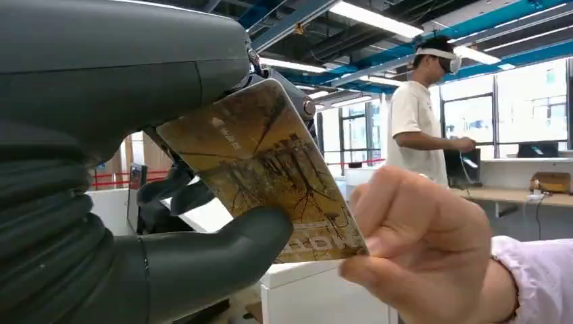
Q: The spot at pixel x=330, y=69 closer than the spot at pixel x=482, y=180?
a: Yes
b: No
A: b
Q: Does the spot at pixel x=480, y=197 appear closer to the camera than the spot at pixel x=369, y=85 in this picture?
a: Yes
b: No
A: a
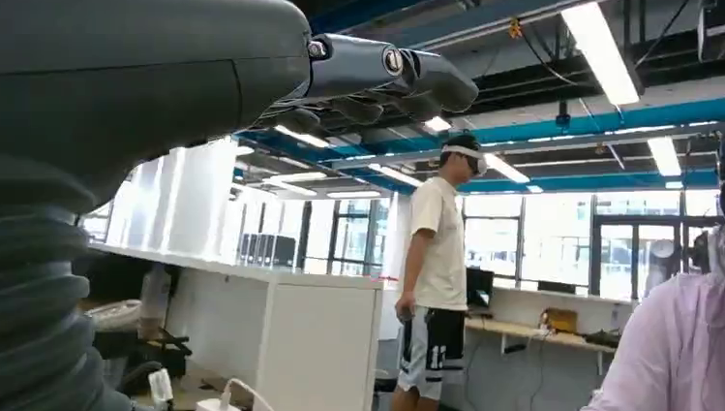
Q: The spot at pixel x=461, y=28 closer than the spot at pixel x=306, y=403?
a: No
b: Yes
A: a
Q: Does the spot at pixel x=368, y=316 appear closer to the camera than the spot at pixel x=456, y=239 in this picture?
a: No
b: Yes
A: b
